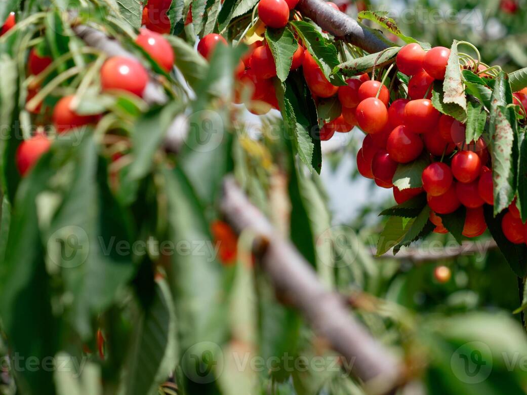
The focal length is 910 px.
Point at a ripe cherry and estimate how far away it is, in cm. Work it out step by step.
Location: (123, 76)
Edges: (100, 70), (147, 81)
Apparent size = sqrt((147 - 100)^2 + (81 - 70)^2) = 48 px
Real size ≈ 2.1 cm
Distance from the camera = focal length * real size / apparent size = 910 * 2.1 / 48 = 39.8 cm
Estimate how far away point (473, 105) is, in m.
0.594
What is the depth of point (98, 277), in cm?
37.5
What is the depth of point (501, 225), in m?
0.611
